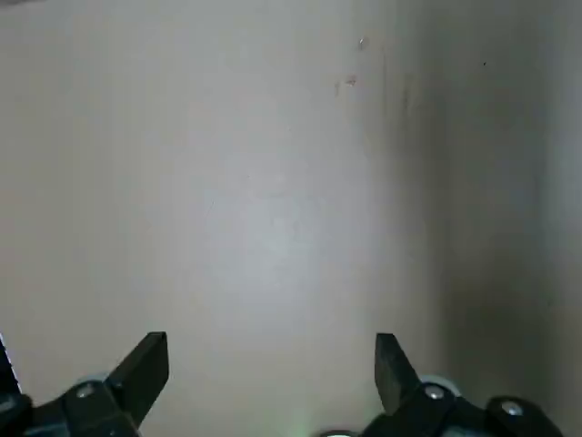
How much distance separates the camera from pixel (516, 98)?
50.2 cm

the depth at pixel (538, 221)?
53.2 cm

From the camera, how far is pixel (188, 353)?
64.9 cm

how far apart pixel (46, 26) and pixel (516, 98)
72.0 cm

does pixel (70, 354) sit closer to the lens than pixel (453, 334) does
No

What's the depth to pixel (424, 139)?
52.8 cm

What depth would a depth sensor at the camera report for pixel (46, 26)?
55.0 cm

